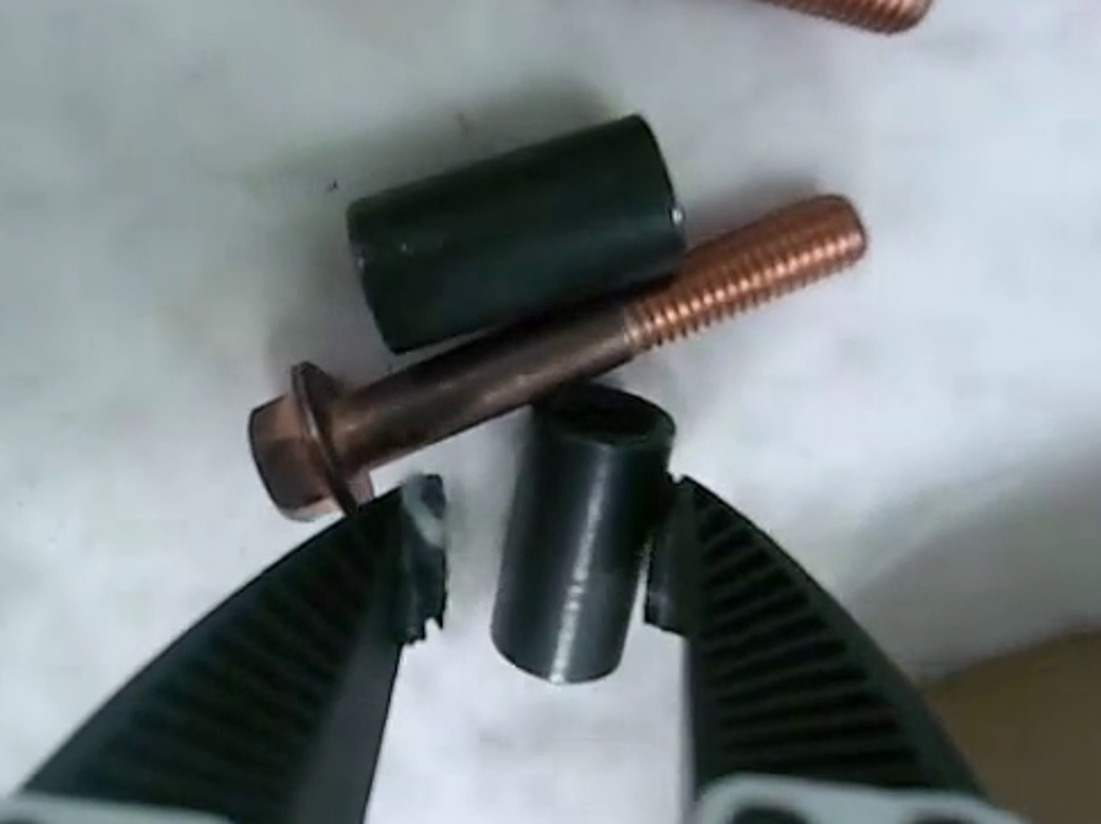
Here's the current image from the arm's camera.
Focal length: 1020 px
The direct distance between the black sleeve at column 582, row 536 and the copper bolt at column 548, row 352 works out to twenty-two millimetres.
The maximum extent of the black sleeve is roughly thirty-six millimetres.
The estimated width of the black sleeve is seventeen millimetres.
